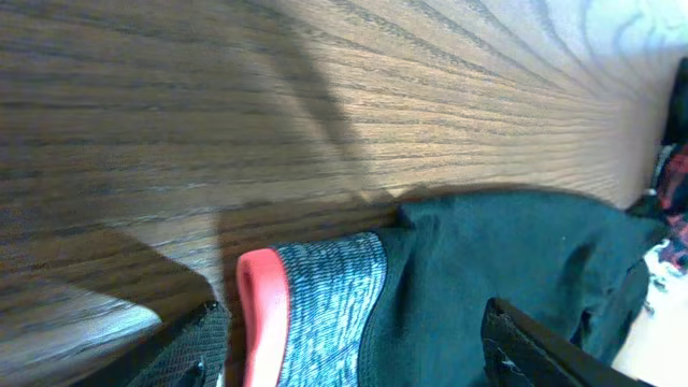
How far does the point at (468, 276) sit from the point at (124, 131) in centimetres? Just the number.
16.9

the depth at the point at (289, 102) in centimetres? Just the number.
10.6

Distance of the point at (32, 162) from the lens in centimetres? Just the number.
6.9

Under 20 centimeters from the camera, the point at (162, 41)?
Yes

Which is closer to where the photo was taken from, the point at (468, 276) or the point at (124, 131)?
point at (124, 131)

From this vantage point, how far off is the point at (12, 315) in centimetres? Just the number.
7.0

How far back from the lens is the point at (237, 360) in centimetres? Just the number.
10.6

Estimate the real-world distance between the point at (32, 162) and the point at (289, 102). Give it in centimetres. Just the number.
6.2

